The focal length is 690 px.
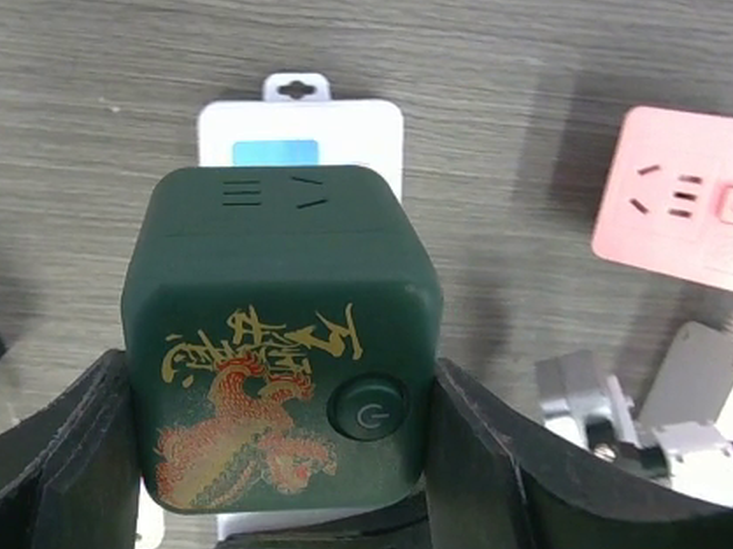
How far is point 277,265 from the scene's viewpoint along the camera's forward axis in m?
0.12

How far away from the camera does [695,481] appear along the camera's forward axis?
0.725ft

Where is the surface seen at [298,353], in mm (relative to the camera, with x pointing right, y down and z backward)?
(-12, 14, -120)

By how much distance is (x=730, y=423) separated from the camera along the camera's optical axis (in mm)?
301

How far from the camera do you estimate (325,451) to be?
13.0 centimetres

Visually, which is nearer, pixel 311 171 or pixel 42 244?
pixel 311 171

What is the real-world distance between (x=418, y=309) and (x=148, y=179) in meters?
0.20

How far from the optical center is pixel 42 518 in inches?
2.88

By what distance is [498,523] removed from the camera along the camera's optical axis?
0.09m

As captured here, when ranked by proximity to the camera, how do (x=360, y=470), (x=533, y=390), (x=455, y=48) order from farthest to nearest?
(x=533, y=390) → (x=455, y=48) → (x=360, y=470)

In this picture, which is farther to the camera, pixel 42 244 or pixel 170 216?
pixel 42 244

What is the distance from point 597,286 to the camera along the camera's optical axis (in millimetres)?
332

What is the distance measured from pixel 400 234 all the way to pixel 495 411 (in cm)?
3.7

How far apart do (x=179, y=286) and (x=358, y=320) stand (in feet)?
0.10

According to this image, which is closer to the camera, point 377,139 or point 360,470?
point 360,470

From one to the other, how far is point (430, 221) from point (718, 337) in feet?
0.45

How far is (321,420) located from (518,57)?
22.3 centimetres

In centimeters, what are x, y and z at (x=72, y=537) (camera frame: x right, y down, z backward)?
(-3.7, 3.3, -8.3)

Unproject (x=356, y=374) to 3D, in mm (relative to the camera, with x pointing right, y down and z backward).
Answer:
(-2, 18, -124)

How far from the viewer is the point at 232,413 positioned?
123 mm

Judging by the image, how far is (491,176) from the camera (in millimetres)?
311

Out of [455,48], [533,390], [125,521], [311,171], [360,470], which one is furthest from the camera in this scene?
[533,390]

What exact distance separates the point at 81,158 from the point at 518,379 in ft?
0.73
